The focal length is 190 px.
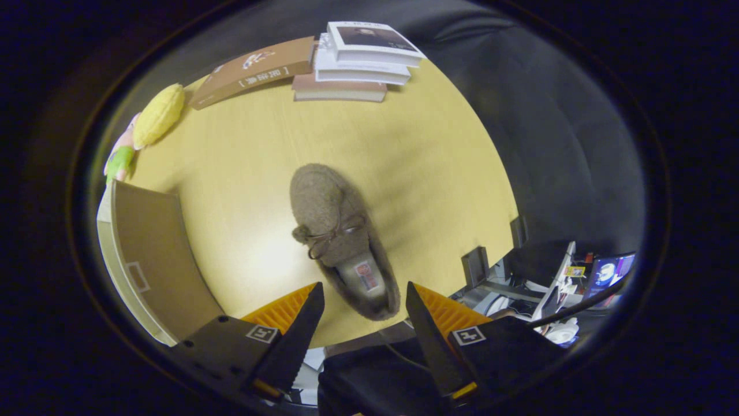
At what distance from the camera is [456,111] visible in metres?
0.348

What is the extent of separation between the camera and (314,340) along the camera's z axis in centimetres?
23.7

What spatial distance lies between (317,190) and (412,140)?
0.677 ft

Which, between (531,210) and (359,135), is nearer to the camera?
(359,135)

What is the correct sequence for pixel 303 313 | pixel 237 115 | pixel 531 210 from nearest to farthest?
pixel 303 313, pixel 237 115, pixel 531 210

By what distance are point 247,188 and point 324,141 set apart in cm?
14.6

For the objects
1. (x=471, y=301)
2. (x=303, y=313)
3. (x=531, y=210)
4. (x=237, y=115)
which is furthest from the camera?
(x=471, y=301)

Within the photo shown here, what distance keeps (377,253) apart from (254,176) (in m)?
0.220

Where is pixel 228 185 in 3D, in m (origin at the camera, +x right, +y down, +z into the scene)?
(-0.227, -0.054, 0.226)

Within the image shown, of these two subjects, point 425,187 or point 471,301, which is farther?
point 471,301

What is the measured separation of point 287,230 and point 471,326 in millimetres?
247

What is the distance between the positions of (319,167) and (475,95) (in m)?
0.977

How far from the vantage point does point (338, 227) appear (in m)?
0.190

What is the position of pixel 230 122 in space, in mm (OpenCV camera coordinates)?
(-264, -195, 228)

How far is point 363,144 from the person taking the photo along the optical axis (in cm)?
28.4

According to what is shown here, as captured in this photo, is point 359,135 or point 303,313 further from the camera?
point 359,135

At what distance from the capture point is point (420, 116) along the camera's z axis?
0.319 m

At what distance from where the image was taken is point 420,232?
296mm

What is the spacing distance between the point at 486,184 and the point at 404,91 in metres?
0.290

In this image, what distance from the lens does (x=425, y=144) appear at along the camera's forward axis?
313 mm

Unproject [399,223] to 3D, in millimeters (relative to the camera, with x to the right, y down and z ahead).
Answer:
(39, 14, 287)

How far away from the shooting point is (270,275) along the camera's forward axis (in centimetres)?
23.1

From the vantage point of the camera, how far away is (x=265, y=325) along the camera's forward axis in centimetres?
7.2
